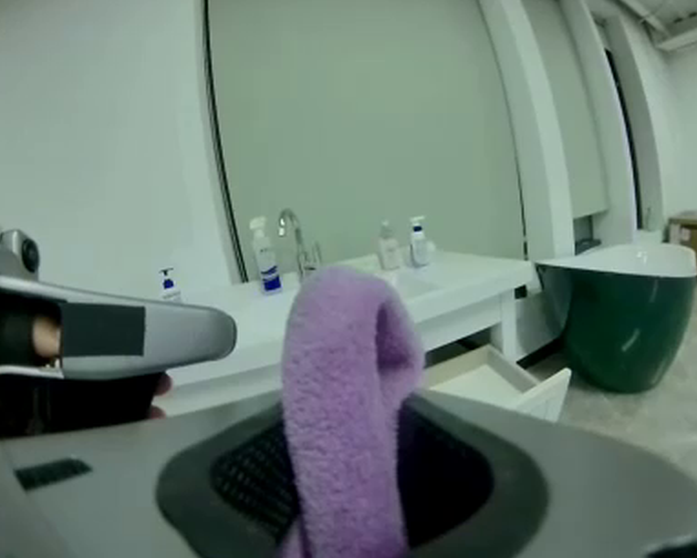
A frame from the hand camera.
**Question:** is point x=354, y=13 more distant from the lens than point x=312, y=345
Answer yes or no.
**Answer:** Yes

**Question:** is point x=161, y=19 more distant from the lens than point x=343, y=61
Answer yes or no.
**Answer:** No

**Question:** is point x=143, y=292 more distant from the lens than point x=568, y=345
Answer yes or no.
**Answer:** No

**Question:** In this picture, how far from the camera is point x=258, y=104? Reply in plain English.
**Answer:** 96 centimeters from the camera.

